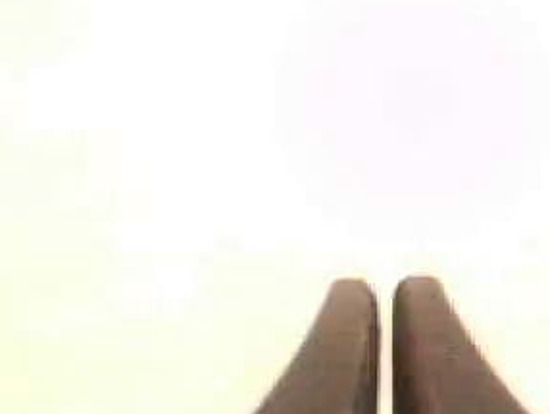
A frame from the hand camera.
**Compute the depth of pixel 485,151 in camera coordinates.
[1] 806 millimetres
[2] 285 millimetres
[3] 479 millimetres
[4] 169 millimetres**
3

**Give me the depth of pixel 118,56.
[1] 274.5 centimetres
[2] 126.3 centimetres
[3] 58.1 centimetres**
3

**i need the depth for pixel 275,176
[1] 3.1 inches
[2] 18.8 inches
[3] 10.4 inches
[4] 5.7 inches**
2

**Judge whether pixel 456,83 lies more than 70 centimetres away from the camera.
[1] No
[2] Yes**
1

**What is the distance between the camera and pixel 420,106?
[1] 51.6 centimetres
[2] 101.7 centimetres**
1

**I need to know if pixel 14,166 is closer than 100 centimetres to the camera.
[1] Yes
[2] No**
1

